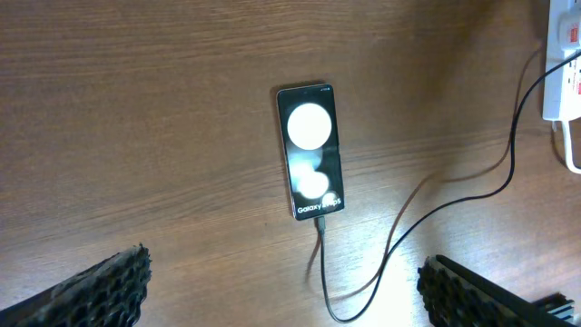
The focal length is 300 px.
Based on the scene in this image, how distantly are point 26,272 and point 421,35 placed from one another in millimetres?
540

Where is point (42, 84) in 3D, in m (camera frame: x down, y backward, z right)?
(-0.079, -0.288, -0.245)

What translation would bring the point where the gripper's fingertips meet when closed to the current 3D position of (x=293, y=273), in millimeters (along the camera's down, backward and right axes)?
(114, -300, 5)

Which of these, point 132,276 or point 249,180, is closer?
point 132,276

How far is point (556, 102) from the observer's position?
439mm

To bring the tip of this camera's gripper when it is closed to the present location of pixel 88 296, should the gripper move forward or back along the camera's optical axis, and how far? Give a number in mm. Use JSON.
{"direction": "back", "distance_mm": 28}

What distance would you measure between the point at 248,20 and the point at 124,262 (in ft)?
1.012

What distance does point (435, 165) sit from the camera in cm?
42.5

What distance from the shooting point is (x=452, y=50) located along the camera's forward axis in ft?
1.310

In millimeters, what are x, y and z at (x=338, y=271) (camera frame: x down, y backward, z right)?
(150, -413, 66)

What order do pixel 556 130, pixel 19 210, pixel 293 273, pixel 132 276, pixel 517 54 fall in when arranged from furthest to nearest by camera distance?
pixel 556 130
pixel 517 54
pixel 293 273
pixel 19 210
pixel 132 276

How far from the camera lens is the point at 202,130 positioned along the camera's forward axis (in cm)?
33.4

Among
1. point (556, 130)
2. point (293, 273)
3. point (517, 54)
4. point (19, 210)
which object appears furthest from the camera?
point (556, 130)

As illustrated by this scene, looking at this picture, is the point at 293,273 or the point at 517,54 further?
the point at 517,54

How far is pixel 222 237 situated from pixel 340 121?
20.7 centimetres

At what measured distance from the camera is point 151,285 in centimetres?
34.9

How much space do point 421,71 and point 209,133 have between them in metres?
0.288

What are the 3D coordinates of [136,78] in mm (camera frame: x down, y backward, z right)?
(-90, -308, -162)

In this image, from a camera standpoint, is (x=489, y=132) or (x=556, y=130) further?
(x=556, y=130)

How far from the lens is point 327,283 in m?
0.412

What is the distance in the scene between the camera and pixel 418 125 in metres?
0.406

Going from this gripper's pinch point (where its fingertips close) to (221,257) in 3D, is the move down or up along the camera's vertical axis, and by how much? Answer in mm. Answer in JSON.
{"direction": "down", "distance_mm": 82}

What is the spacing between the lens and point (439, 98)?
408mm

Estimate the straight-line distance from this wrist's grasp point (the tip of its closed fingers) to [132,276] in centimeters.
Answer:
4.6

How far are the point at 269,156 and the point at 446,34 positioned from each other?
290 millimetres

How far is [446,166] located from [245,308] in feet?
1.133

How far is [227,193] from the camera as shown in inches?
13.93
